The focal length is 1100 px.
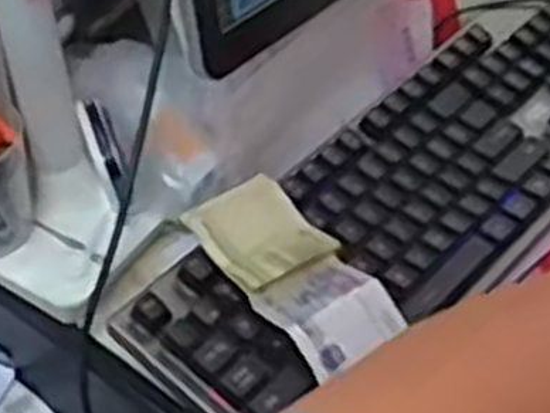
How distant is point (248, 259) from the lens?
2.021 feet

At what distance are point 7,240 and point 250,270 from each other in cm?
14.3

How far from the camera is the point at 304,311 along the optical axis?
1.972 ft

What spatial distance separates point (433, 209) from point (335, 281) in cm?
9.3

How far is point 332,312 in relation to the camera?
1.949 feet

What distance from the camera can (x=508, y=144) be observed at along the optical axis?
0.726m

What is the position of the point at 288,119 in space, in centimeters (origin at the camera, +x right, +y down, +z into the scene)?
(0.7, -5.2, 67.6)

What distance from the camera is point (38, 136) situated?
63.4cm

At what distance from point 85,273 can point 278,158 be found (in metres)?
0.137

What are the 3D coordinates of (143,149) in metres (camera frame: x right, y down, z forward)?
(-0.078, -0.034, 0.649)

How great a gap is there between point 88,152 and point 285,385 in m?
0.178

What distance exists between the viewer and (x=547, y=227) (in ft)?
2.317

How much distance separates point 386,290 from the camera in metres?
0.616

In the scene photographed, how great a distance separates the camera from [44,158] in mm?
643

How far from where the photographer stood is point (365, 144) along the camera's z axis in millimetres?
699

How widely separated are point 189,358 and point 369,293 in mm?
103

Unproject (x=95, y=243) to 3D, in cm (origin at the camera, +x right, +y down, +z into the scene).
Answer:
(-10.5, 2.2, 64.2)
